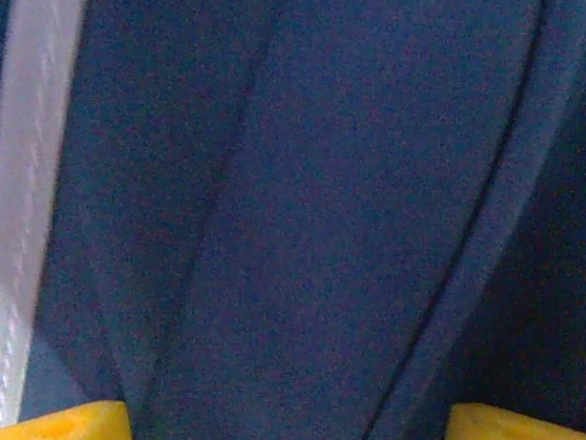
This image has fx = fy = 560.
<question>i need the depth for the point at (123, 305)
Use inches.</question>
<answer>The point at (123, 305) sits about 3.7 inches away.</answer>
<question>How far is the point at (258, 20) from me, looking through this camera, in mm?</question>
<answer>77 millimeters or so.</answer>
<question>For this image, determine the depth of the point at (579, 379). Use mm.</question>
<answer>The point at (579, 379) sits about 87 millimeters away.</answer>
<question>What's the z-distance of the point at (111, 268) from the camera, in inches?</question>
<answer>3.6 inches or so.</answer>
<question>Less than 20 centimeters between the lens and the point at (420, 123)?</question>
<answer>yep</answer>
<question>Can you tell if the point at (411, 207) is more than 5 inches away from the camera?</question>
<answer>nope</answer>
